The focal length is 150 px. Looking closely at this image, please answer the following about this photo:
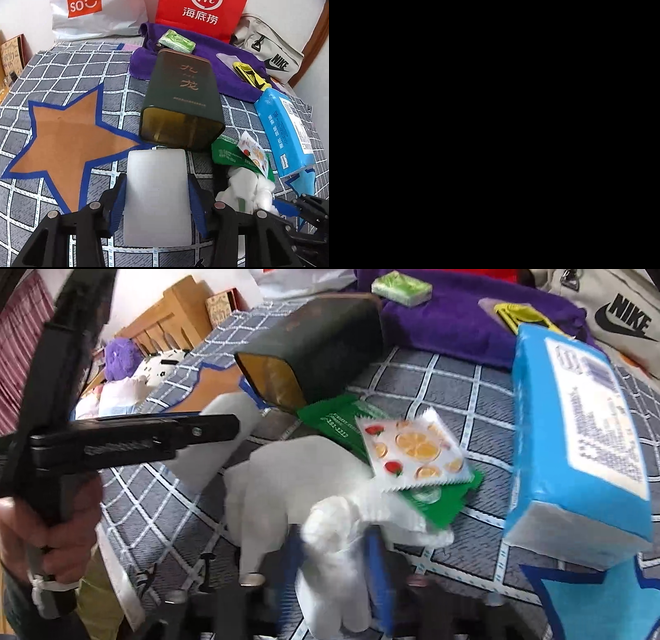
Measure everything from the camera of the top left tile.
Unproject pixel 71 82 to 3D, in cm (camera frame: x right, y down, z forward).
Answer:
(-14.9, -8.5, 19.6)

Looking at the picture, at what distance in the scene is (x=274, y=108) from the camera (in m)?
0.20

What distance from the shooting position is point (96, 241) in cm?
4.7

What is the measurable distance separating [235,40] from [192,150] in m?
0.42

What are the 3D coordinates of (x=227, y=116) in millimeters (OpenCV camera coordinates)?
(104, -29, 227)

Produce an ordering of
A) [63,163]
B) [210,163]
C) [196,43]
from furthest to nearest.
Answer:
[196,43], [210,163], [63,163]

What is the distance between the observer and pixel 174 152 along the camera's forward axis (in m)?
0.12

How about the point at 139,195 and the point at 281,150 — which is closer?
the point at 139,195

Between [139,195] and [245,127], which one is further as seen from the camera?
[245,127]

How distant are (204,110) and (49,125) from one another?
186 mm

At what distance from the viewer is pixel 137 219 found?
0.10 m

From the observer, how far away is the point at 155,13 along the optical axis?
0.31 metres

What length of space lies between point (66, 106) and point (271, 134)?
1.088 ft

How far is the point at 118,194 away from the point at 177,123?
81mm

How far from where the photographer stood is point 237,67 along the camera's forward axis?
0.943 feet

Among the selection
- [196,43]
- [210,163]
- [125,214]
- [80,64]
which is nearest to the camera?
[125,214]

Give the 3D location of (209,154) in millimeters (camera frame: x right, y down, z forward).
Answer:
(57, 26, 178)

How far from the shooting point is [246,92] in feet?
0.79

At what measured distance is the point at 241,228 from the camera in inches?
2.41

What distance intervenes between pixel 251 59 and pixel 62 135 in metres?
0.49

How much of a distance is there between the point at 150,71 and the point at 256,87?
9.23 inches

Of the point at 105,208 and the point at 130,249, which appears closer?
the point at 105,208

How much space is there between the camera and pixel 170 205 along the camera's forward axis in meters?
0.10
